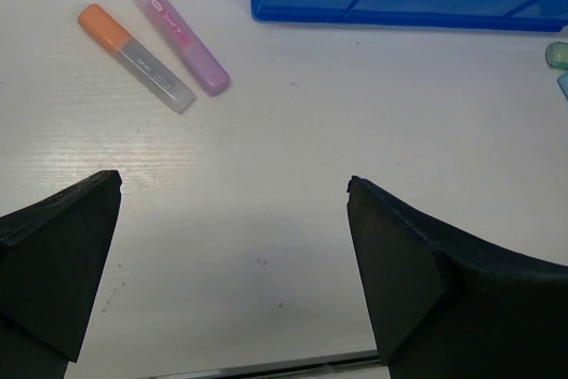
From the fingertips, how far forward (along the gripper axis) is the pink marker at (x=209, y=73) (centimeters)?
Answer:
18.8
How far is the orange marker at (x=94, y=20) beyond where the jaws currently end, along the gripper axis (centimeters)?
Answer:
21.3
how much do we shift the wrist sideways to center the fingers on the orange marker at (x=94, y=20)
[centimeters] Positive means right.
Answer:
-12.4
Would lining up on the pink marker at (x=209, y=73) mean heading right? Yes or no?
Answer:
No.
